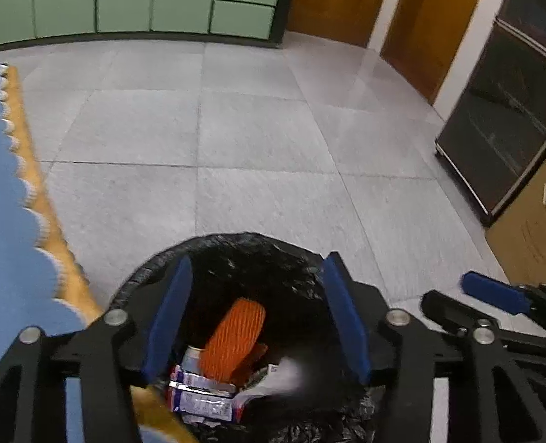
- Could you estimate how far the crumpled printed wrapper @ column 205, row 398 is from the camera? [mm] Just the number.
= 416
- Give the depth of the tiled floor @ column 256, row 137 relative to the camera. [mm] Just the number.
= 1077
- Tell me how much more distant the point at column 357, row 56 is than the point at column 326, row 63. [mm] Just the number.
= 283
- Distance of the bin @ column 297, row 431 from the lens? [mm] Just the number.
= 299
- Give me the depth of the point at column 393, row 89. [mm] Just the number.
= 1743
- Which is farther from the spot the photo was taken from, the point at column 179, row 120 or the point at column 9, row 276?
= point at column 179, row 120
